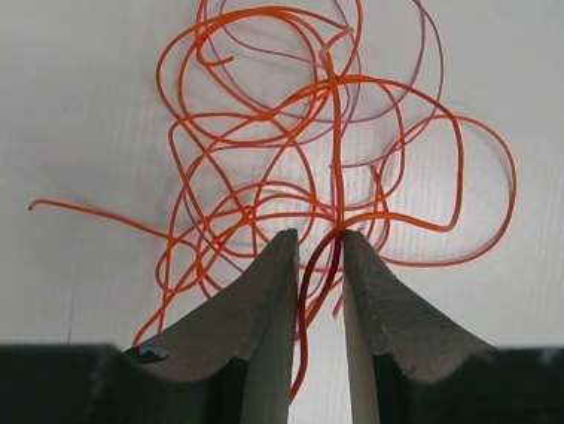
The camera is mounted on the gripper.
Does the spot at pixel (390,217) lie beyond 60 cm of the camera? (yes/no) No
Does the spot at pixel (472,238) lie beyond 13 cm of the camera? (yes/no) Yes
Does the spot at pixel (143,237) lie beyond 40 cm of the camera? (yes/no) No
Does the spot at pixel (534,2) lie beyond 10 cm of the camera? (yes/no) Yes
